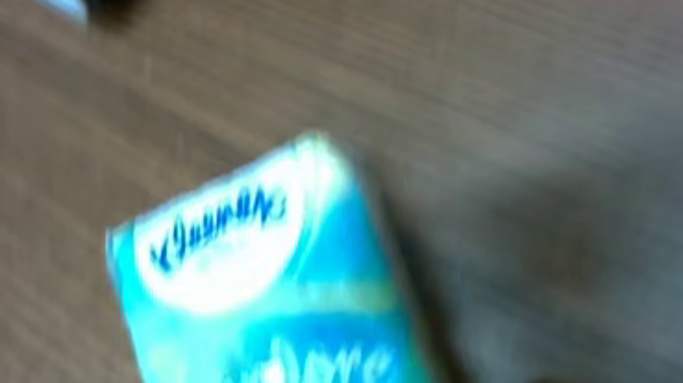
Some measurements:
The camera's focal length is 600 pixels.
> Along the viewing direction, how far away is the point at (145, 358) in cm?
It's about 11.3 centimetres away.
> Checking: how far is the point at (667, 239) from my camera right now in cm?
I'd say 11.2 centimetres.
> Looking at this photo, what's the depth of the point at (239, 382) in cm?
Roughly 10.3 centimetres from the viewpoint.
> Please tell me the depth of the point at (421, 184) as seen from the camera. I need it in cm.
Depth: 12.9 centimetres.
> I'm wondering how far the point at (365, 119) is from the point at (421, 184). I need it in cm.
Around 2.0 centimetres, point to point.
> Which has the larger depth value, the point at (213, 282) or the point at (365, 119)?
The point at (365, 119) is further.
